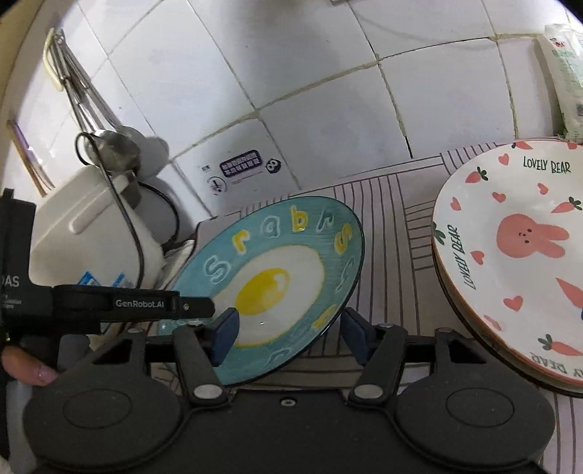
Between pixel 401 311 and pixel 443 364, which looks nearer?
pixel 443 364

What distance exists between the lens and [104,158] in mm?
296

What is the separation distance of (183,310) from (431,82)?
0.33 meters

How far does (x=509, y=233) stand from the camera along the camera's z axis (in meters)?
0.14

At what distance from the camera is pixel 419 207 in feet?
0.73

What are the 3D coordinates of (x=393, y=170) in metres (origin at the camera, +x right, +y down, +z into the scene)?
(0.124, -0.095, 0.286)

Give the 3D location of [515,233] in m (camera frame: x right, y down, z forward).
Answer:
(0.161, -0.014, 0.140)

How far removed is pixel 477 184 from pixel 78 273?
39.4 centimetres

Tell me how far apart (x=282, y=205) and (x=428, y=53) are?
0.24 metres

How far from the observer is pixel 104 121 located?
32.2cm

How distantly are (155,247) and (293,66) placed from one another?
1.010ft

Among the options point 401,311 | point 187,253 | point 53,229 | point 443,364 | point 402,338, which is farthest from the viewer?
point 187,253

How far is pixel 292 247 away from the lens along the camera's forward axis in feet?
0.85

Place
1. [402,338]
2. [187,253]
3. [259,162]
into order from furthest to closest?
1. [187,253]
2. [259,162]
3. [402,338]

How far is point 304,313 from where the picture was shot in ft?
0.62

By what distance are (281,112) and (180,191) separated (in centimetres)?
20.4

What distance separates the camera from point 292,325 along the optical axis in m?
0.19

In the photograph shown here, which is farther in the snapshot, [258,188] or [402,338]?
[258,188]

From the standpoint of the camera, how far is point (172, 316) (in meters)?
0.18

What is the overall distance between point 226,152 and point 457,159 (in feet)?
0.94

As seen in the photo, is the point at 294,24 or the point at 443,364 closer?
the point at 443,364

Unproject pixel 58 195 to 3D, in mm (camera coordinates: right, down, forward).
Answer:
(-264, -66, 229)

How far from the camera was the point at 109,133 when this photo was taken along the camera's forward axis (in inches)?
11.02
